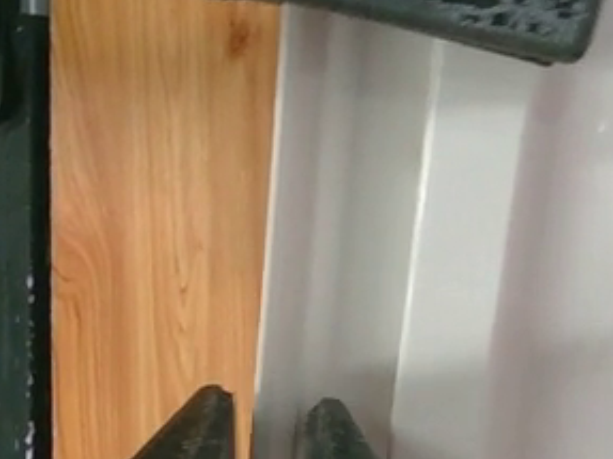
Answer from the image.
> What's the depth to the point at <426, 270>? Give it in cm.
Maybe 16.0 centimeters.
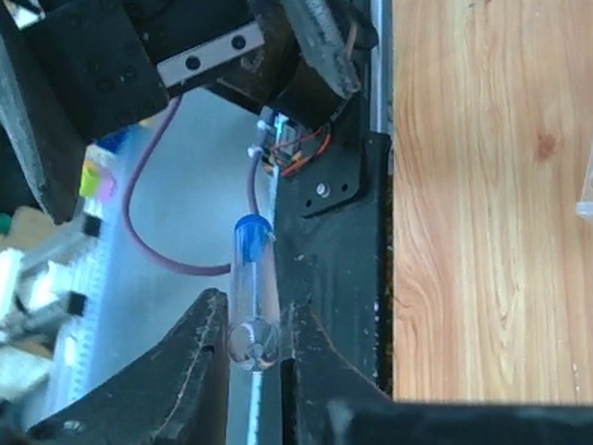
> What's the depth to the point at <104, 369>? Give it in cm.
Maybe 73.2 centimeters.
